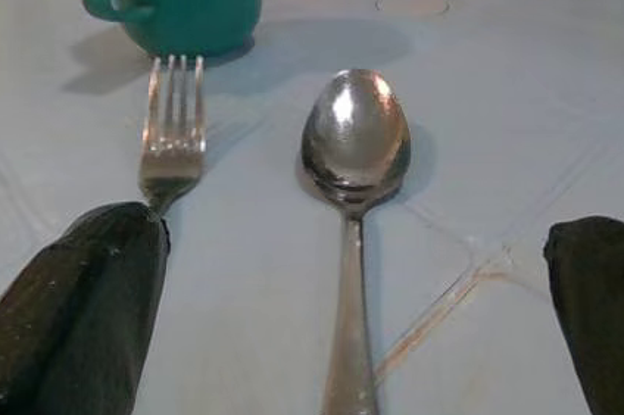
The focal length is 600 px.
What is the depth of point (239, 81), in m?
0.295
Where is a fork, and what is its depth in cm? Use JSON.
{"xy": [174, 130], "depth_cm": 23.9}
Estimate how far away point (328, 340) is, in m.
0.160
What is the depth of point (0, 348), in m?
0.061
